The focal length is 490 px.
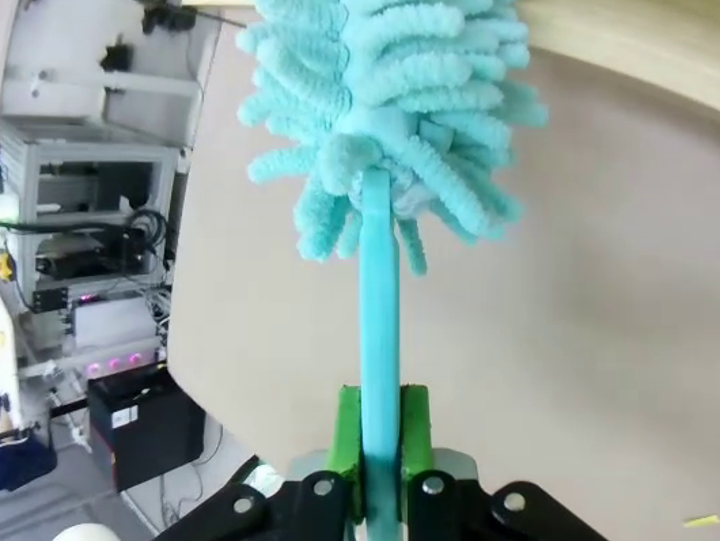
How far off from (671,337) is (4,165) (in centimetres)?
211.4

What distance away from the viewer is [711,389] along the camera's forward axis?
0.826 feet

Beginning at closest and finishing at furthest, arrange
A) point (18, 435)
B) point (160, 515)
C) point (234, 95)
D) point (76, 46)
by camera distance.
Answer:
point (234, 95) → point (18, 435) → point (76, 46) → point (160, 515)

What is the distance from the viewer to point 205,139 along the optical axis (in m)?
0.509

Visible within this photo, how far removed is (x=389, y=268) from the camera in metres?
0.123

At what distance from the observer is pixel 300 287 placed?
0.449 metres

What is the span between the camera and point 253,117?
147 mm

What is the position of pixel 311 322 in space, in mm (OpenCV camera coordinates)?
(-44, 48, 447)

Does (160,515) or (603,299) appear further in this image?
(160,515)

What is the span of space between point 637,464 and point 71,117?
284.4 cm

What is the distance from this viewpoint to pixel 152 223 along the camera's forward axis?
186.5 cm

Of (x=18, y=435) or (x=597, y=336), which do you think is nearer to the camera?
(x=597, y=336)

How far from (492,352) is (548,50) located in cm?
23.9

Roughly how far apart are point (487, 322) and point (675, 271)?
13.9 centimetres

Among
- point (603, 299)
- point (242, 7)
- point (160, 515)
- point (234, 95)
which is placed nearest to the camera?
point (242, 7)

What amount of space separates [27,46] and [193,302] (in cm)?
286.8

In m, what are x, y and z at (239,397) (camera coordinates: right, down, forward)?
(-0.135, 0.141, 0.527)

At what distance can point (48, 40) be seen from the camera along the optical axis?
2353 mm

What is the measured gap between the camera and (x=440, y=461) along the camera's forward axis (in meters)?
0.118

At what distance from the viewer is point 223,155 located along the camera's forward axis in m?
0.495

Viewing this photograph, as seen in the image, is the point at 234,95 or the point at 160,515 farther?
the point at 160,515

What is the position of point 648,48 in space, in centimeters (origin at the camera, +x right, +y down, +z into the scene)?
(9.4, -7.4, 13.1)

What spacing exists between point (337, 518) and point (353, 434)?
33 mm
